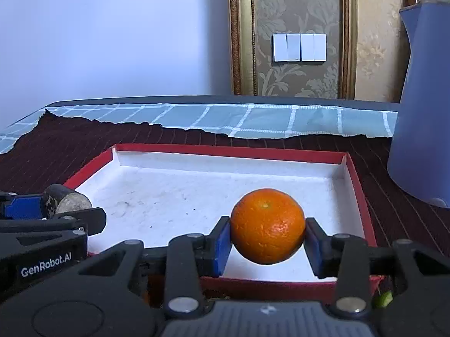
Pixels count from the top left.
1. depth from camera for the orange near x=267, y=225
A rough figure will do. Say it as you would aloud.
Thirteen centimetres.
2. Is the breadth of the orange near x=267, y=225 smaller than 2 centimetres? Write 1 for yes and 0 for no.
0
